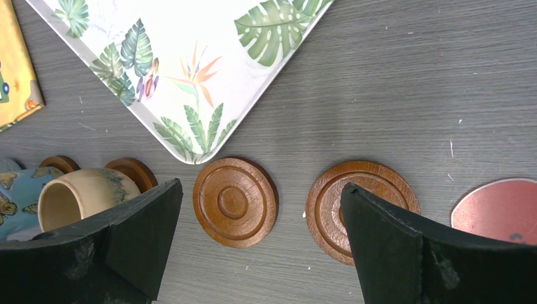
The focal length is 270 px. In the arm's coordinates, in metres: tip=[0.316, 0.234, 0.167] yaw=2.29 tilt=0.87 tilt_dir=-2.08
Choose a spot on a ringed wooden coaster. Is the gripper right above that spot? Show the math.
Ringed wooden coaster: pixel (235, 193)
Going straight down, the gripper lands at: (315, 162)
Error right in the image ≈ -0.092 m
Error up in the image ≈ -0.039 m
Image right, in the arm's axes = (cos(yaw), sin(yaw)) = (cos(2.29), sin(2.29)) = (-0.659, 0.752)
Image up, in the arm's axes = (-sin(yaw), cos(yaw)) = (-0.752, -0.659)
Move = error right · image right + error up · image up = -0.092 · (-0.659, 0.752) + (-0.039) · (-0.752, -0.659) = (0.090, -0.043) m
Target = tip + move = (0.316, 0.234) + (0.090, -0.043) = (0.406, 0.191) m
Length of the move = √(0.090² + (-0.043)²) = 0.100 m
Lined up (within 0.02 m)? 0.100 ≥ 0.02, so no
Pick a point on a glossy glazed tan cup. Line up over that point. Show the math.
Glossy glazed tan cup: pixel (86, 191)
Going straight down, the gripper lands at: (315, 162)
Error right in the image ≈ -0.242 m
Error up in the image ≈ -0.034 m
Image right, in the arm's axes = (cos(yaw), sin(yaw)) = (cos(2.29), sin(2.29)) = (-0.659, 0.752)
Image up, in the arm's axes = (-sin(yaw), cos(yaw)) = (-0.752, -0.659)
Move = error right · image right + error up · image up = -0.242 · (-0.659, 0.752) + (-0.034) · (-0.752, -0.659) = (0.185, -0.160) m
Target = tip + move = (0.316, 0.234) + (0.185, -0.160) = (0.501, 0.074) m
Length of the move = √(0.185² + (-0.160)²) = 0.245 m
Lined up before moving (within 0.02 m)? 0.245 ≥ 0.02, so no
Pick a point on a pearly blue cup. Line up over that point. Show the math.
Pearly blue cup: pixel (23, 183)
Going straight down, the gripper lands at: (315, 162)
Error right in the image ≈ -0.380 m
Error up in the image ≈ -0.034 m
Image right, in the arm's axes = (cos(yaw), sin(yaw)) = (cos(2.29), sin(2.29)) = (-0.659, 0.752)
Image up, in the arm's axes = (-sin(yaw), cos(yaw)) = (-0.752, -0.659)
Move = error right · image right + error up · image up = -0.380 · (-0.659, 0.752) + (-0.034) · (-0.752, -0.659) = (0.276, -0.263) m
Target = tip + move = (0.316, 0.234) + (0.276, -0.263) = (0.592, -0.029) m
Length of the move = √(0.276² + (-0.263)²) = 0.381 m
Lined up before moving (within 0.02 m)? 0.381 ≥ 0.02, so no
